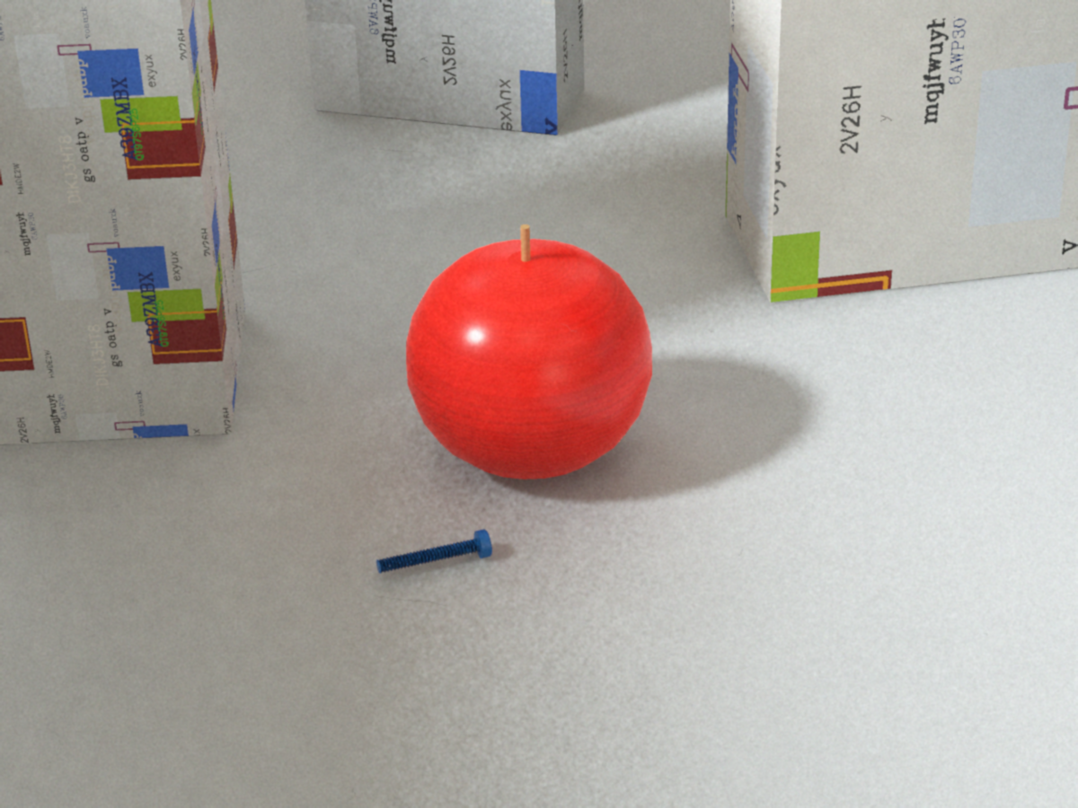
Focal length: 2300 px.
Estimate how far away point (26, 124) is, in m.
0.61
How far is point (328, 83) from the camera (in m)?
0.83
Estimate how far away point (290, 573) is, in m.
0.61
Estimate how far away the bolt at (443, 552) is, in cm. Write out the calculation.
Real span ≈ 3.1 cm
Edges: (377, 570), (490, 541)
Apparent span = √((490 − 377)² + (570 − 541)²) = 117 px
Depth = focal length × real span / apparent span = 2300 × 3.1 / 117 = 60.9 cm
